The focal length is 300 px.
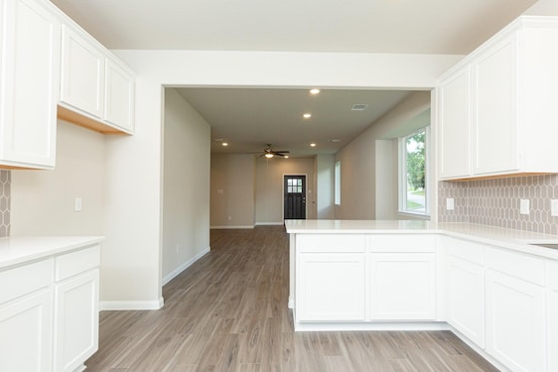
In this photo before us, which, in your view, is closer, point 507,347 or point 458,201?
point 507,347

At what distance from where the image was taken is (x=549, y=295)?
1.48m

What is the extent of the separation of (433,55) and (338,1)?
143 cm

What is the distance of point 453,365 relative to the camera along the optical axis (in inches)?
77.1

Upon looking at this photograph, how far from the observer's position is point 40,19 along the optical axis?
6.24 ft

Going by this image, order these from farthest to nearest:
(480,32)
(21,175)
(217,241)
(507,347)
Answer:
(217,241)
(480,32)
(21,175)
(507,347)

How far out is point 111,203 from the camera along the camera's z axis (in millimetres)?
3084

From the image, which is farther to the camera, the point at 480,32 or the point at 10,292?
the point at 480,32

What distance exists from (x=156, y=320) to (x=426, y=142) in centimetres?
432

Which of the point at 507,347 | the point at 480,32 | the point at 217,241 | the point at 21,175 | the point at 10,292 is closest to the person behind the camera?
the point at 10,292

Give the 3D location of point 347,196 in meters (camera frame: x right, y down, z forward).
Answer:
(1.92, 0.32, 8.24)

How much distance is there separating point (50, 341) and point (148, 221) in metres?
1.57

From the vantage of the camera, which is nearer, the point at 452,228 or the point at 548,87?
the point at 548,87

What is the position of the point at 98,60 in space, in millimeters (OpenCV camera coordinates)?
(-1472, -1028, 2511)

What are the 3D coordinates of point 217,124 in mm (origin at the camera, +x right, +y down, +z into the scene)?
(-1235, -1246, 6133)

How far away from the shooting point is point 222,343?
232 centimetres

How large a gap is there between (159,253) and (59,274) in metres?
1.46

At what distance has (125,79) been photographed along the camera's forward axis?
2.95 m

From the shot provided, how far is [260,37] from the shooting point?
2.84m

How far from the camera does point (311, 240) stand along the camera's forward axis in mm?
2468

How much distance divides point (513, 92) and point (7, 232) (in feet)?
11.8

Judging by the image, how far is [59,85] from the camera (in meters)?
2.05

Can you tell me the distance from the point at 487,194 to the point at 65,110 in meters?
3.64
